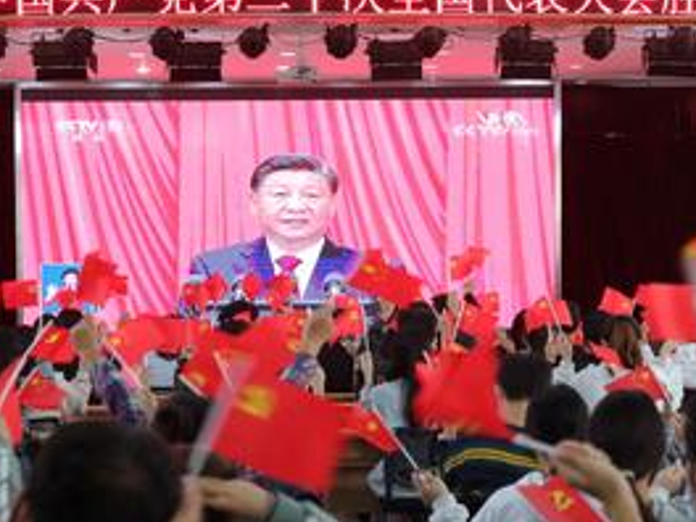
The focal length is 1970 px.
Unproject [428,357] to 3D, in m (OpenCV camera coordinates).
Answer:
(0.29, 0.35, 7.25)

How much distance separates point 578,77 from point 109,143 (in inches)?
149

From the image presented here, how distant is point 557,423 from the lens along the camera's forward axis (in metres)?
4.25

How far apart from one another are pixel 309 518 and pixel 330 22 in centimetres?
860

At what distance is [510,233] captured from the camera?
48.6 feet

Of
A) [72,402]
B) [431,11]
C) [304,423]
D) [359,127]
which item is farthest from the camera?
[359,127]

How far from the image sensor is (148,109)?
48.3ft

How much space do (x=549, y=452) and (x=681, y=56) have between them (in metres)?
9.46

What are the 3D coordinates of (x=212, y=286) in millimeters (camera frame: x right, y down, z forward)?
(-760, 140, 11042)

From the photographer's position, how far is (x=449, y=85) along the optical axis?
48.3 ft

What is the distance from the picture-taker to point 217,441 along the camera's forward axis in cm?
290

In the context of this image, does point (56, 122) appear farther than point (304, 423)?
Yes

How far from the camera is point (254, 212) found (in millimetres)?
14576

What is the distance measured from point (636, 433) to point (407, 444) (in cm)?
344

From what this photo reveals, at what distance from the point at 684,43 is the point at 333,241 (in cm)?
384

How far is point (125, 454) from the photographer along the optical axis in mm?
1990

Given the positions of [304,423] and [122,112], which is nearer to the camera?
[304,423]

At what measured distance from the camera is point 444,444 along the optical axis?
20.8 ft

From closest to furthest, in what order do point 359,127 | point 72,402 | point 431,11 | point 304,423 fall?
point 304,423
point 72,402
point 431,11
point 359,127

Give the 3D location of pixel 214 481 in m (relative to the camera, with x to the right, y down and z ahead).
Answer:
(-0.16, 0.27, 2.40)

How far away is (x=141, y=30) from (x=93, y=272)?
5.80 meters

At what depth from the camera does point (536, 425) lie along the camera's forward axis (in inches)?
169

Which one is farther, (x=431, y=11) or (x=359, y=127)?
(x=359, y=127)
